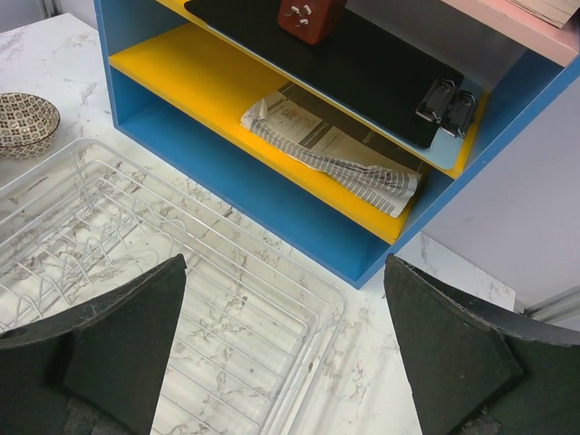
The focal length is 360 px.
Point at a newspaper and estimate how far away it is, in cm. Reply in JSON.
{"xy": [311, 140], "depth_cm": 50.4}
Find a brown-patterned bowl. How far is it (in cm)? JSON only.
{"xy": [29, 118], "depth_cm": 55.6}
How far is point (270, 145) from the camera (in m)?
0.494
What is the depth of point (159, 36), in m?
0.572
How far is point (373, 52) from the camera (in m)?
0.444
